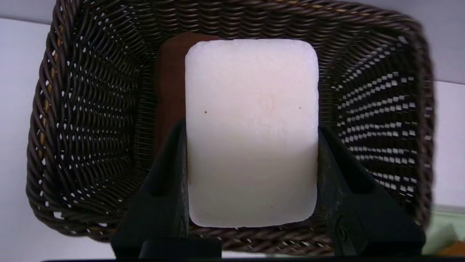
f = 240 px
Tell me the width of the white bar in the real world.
Maybe 2.4 inches.
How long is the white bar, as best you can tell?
It measures roughly 3.5 inches.
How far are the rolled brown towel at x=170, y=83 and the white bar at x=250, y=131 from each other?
roughly 6.7 inches
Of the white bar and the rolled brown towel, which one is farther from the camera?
The rolled brown towel is more distant.
